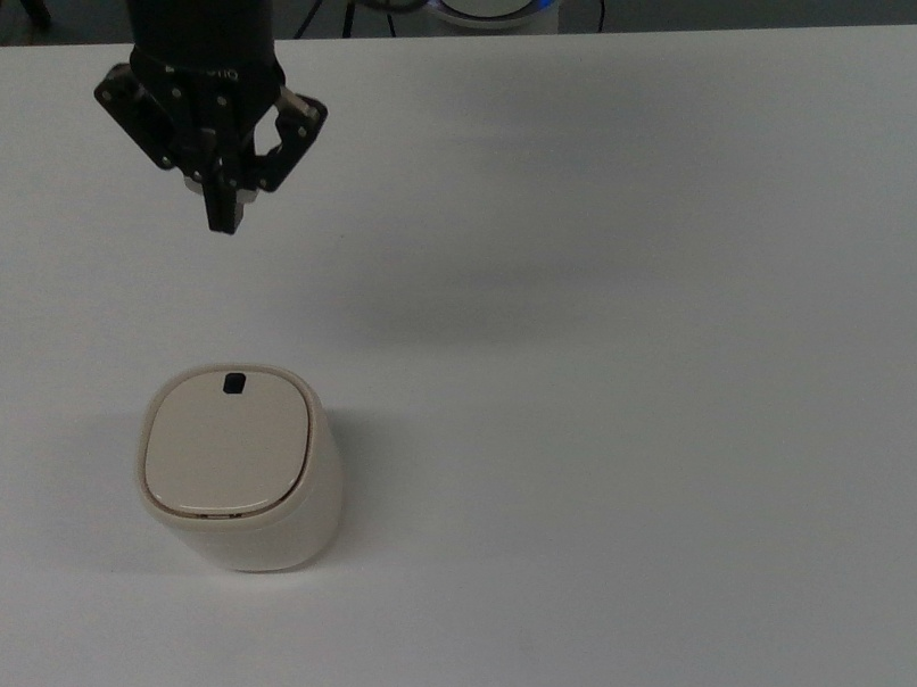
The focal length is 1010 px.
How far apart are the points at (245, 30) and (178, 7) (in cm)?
3.4
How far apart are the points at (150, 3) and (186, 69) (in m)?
0.036
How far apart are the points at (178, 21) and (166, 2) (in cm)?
1.0
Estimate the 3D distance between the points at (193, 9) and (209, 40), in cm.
1.8
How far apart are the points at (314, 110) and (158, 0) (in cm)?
10.3
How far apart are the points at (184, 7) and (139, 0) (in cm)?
2.5
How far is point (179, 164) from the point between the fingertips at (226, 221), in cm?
4.9
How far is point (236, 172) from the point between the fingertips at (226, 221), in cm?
5.3
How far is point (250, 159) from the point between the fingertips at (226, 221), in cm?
5.5
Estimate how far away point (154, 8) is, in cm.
50.6
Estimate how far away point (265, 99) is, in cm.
56.7
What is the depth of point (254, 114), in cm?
57.5
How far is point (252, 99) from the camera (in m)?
0.568
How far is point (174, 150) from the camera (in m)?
0.603
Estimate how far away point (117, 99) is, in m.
0.574
